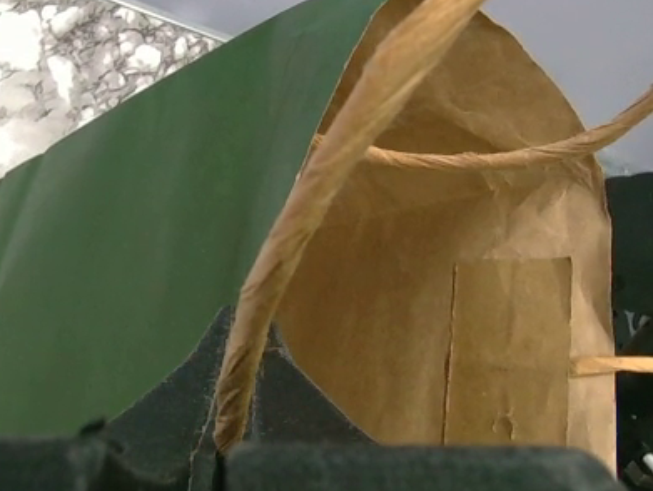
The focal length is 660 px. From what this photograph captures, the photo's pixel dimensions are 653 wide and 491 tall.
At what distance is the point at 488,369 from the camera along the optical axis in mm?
239

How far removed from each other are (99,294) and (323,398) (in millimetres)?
132

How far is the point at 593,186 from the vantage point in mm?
237

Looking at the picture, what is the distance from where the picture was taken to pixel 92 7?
0.507 m

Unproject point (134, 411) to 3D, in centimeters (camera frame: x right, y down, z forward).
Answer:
(-2.6, 2.2, 8.6)

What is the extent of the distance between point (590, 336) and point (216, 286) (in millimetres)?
135

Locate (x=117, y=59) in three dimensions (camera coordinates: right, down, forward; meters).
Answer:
(-0.162, -0.145, 0.494)

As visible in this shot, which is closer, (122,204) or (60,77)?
(122,204)

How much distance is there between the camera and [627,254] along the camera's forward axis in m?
0.281

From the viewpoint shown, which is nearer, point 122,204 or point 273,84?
point 273,84

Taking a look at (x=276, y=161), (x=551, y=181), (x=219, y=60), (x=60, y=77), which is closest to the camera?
(x=276, y=161)

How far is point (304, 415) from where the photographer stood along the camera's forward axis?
0.086 m

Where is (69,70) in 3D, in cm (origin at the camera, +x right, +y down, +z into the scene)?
(-19.1, -13.0, 46.9)

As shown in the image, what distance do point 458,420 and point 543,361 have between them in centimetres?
3.7

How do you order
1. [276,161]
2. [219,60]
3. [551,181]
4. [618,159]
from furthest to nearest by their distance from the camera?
[618,159], [551,181], [219,60], [276,161]

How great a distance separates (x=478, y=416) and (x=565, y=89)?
1.640 feet

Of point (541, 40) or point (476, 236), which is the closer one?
point (476, 236)

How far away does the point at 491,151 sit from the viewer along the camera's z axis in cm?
23.8

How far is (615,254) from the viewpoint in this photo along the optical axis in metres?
0.285

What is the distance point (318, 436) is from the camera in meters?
0.078

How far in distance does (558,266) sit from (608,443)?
6.1 centimetres

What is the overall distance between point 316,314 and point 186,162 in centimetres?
9.8

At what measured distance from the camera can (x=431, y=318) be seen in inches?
10.25
